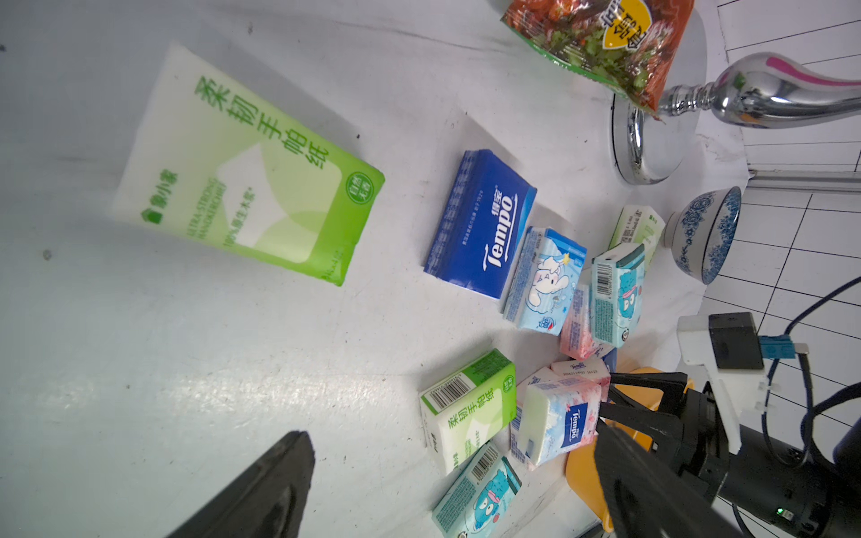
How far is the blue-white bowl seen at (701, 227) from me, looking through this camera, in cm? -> 35.7 cm
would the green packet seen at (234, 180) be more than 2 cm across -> yep
